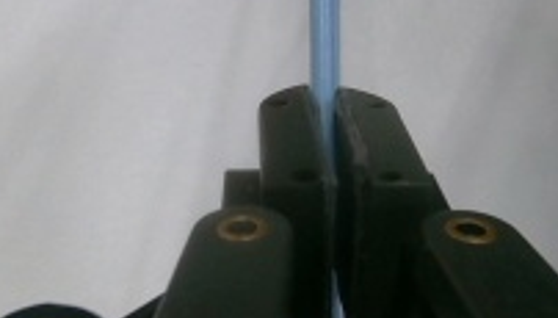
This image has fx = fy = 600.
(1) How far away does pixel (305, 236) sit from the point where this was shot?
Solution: Around 91 millimeters.
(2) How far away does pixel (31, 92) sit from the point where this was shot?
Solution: Around 272 millimeters.
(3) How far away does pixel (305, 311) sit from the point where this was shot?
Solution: Around 91 millimeters.
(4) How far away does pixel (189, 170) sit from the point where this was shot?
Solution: Around 272 millimeters.
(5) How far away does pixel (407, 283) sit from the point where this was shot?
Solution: Around 88 millimeters.
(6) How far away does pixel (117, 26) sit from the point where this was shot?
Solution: Around 292 millimeters.
